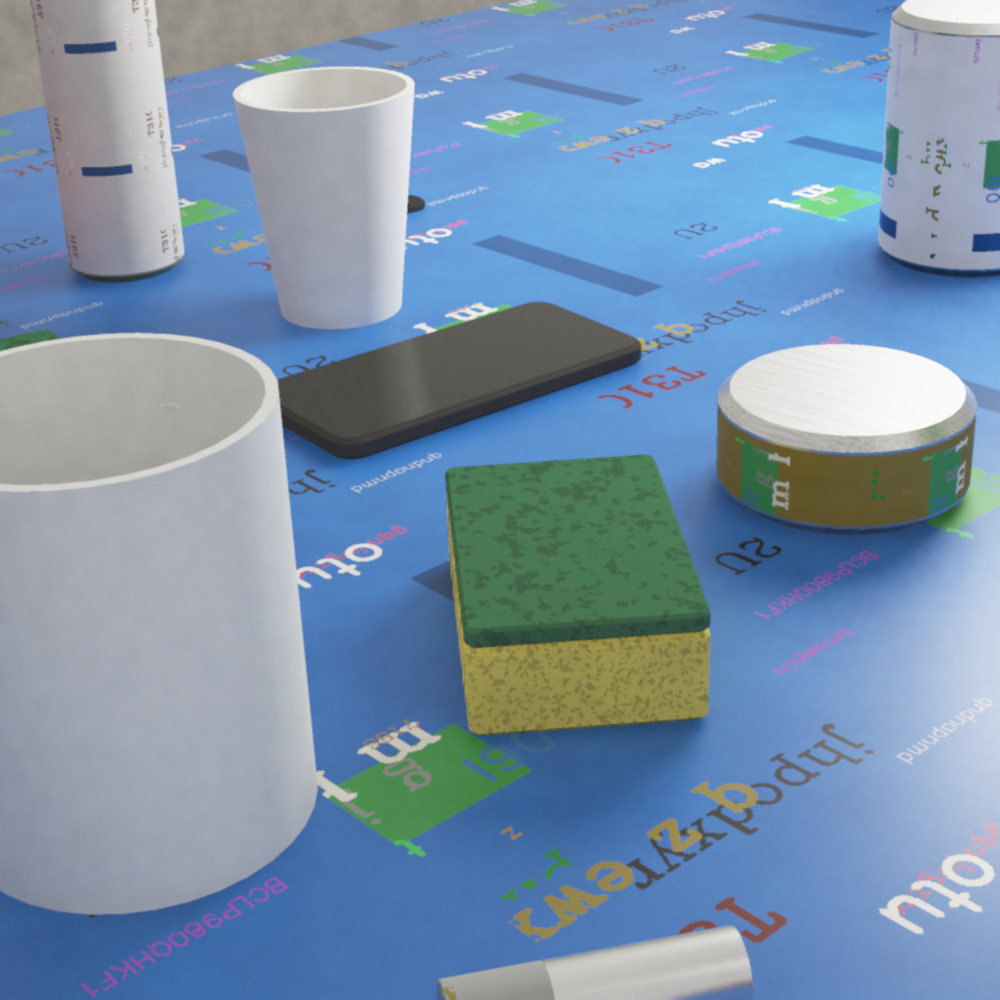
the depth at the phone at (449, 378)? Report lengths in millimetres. About 692 mm.
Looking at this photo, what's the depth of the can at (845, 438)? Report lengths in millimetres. About 569 mm.
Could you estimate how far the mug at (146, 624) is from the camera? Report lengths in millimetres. About 397 mm.
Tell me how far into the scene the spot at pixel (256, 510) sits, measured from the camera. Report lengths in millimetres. About 409 mm.
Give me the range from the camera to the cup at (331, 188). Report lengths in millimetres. About 731 mm.
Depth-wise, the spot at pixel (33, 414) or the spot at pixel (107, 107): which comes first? The spot at pixel (33, 414).
